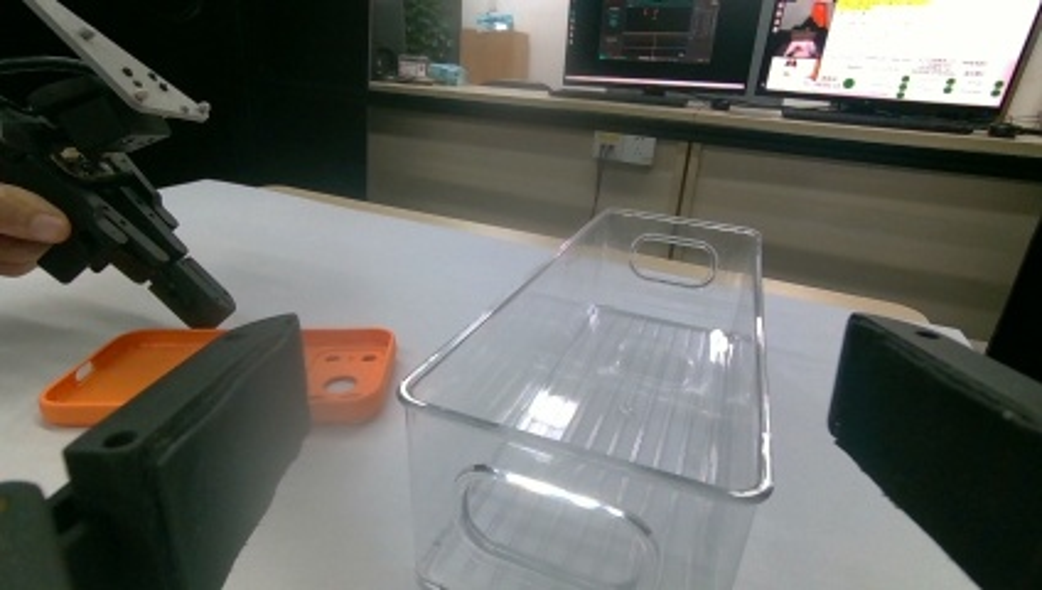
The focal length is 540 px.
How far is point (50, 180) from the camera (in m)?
0.252
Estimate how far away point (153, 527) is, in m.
0.053
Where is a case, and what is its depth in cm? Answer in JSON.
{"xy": [350, 369], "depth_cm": 29.1}
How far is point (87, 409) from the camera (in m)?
0.235
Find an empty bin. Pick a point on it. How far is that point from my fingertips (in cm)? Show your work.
Where the fingertips would meet: pixel (562, 325), depth: about 11.2 cm
Empty bin: pixel (591, 357), depth: about 32.0 cm
Forward = object depth - fingertip depth = 32.0 - 11.2 = 20.8 cm
Right of the fingertips: about 3.4 cm
Down from the fingertips: about 3.2 cm
Straight-line distance = sqrt(forward^2 + right^2 + down^2) = sqrt(20.8^2 + 3.4^2 + 3.2^2) = 21.3 cm
